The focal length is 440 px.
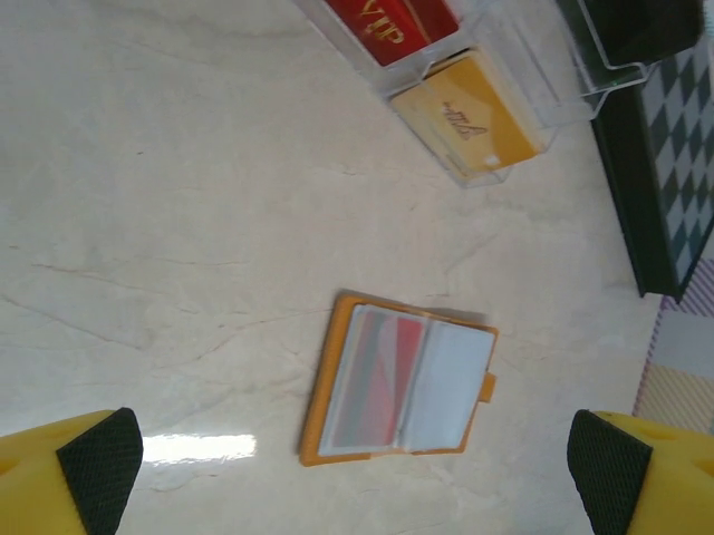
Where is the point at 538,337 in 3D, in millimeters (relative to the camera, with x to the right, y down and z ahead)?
(181, 66, 421)

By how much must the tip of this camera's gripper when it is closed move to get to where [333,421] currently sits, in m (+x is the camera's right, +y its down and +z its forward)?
(-0.011, 0.057, 0.170)

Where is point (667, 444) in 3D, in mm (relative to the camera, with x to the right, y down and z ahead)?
(52, 29, 72)

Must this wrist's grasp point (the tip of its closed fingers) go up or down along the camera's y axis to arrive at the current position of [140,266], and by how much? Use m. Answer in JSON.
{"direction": "up", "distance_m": 0.036}

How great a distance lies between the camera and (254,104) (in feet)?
0.699

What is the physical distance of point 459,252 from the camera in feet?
1.072

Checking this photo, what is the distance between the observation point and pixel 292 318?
0.806 ft

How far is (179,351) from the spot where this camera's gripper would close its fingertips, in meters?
0.143

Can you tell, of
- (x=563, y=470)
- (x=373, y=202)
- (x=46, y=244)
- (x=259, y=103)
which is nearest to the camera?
(x=46, y=244)

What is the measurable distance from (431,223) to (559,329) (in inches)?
9.16

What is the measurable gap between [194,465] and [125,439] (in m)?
0.155

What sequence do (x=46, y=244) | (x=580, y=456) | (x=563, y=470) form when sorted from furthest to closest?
(x=563, y=470) > (x=46, y=244) > (x=580, y=456)

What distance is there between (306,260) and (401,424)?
137 millimetres

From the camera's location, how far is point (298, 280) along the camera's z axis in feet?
0.802

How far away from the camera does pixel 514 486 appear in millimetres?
440

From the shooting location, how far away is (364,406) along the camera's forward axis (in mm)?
276

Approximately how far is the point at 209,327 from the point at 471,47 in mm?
197

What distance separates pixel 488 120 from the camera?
25.8 centimetres

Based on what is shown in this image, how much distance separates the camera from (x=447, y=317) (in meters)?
0.331

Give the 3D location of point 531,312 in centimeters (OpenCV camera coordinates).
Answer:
(16.8, 4.1, 40.6)

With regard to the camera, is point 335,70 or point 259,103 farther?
point 335,70

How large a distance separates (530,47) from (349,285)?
0.175 meters

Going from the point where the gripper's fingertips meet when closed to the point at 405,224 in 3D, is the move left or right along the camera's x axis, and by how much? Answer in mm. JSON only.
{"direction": "right", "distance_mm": 35}

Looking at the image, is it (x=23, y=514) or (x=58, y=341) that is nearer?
(x=23, y=514)

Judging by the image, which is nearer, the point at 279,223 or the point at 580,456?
the point at 580,456

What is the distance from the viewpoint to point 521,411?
42.4 cm

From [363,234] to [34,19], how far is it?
179mm
